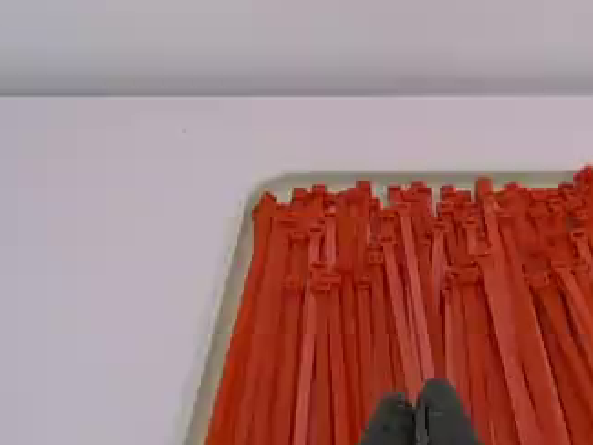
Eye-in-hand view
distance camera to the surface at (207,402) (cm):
33.0
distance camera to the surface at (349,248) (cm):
39.2
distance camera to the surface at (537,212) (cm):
40.4
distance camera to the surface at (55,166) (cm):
49.9
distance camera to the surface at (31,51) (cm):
59.1
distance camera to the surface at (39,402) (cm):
34.3
